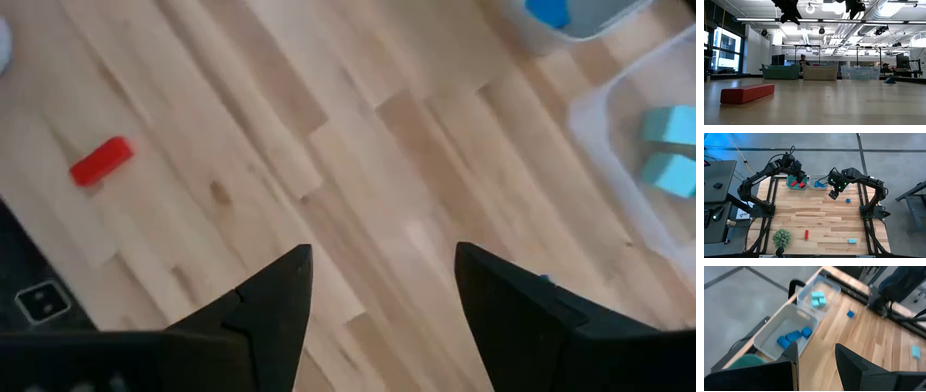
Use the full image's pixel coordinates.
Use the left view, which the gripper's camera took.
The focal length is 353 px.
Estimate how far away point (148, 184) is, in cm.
41.0
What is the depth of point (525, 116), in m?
0.346
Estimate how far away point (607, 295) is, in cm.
36.0
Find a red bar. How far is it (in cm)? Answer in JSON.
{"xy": [102, 160], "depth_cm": 40.3}
